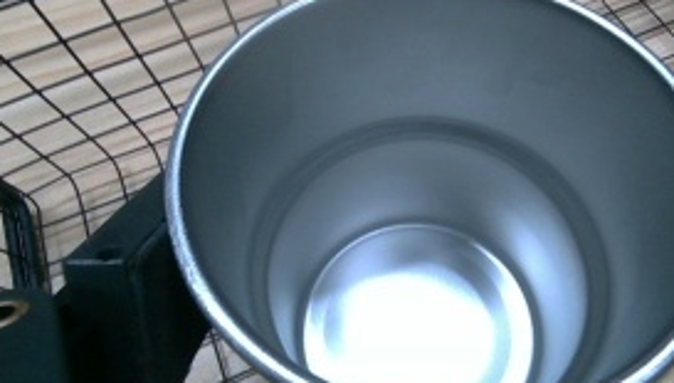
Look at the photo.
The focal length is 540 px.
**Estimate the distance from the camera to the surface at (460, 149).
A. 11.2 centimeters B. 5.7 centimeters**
A. 11.2 centimeters

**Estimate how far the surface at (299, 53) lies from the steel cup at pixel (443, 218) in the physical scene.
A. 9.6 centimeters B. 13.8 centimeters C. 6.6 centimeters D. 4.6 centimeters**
C. 6.6 centimeters

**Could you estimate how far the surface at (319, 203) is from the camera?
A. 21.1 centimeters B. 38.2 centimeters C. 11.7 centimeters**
C. 11.7 centimeters

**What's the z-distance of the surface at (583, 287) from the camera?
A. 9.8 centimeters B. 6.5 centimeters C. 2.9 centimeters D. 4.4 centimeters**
A. 9.8 centimeters

